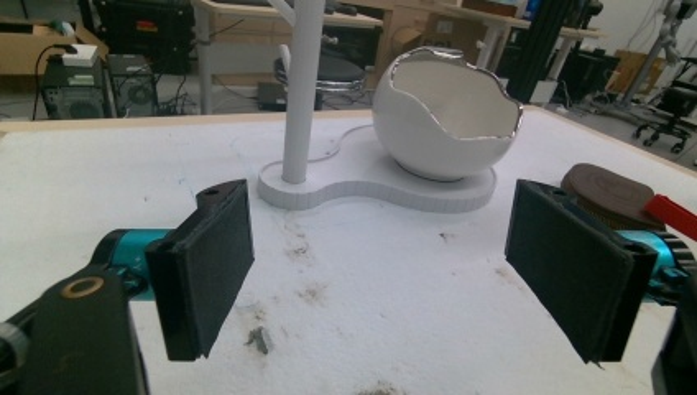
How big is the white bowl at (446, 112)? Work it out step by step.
Actual size ≈ 12.2 cm
Opposite edges: (384, 77), (500, 157)
Size in pixels = sqrt((500 - 384)^2 + (157 - 77)^2) = 141 px
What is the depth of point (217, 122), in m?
0.40
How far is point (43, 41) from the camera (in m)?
1.70
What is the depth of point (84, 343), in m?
0.05
